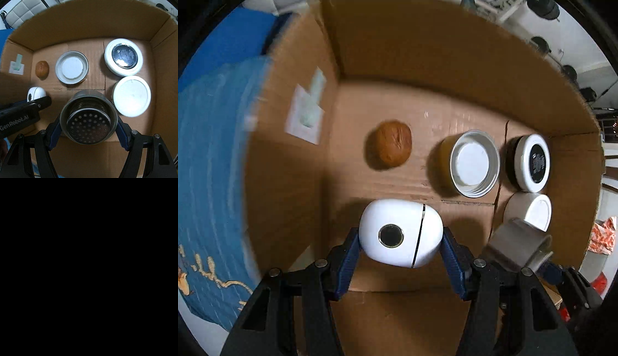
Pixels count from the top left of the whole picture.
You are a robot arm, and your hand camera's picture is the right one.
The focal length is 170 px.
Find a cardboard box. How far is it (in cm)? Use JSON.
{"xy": [425, 55], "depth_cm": 9.9}
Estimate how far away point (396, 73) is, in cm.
12.9
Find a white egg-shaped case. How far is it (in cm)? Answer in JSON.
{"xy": [400, 233], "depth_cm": 8.6}
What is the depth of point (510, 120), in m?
0.17
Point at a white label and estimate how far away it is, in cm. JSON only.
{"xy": [305, 109], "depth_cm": 8.6}
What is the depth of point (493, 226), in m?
0.18
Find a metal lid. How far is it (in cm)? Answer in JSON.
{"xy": [475, 164], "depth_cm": 14.4}
